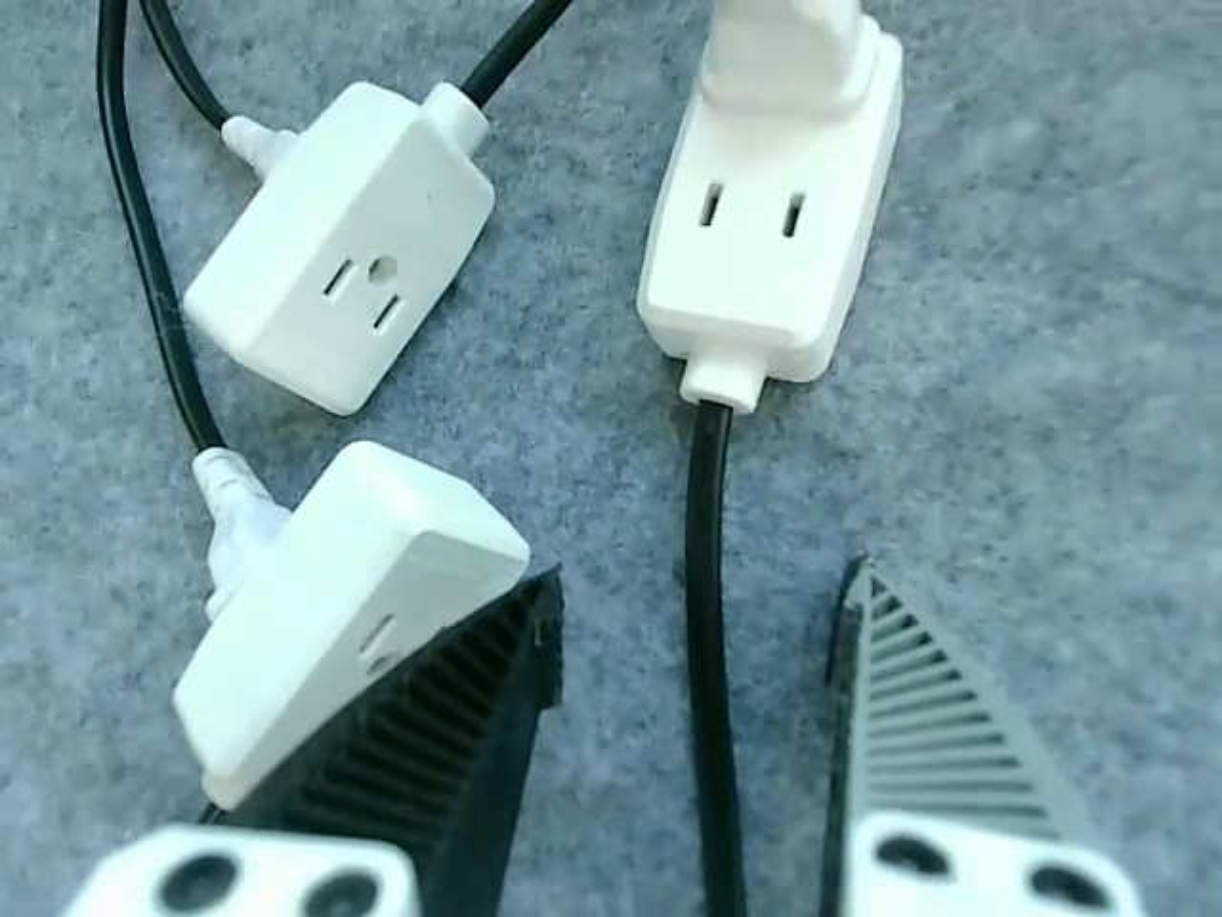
the two-slot socket near x=774, y=213 depth from viewpoint - 5.4 in.
the three-hole socket near x=346, y=251 len - 2.5 in.
measured depth of the three-hole socket near x=346, y=251 - 6.0 in.
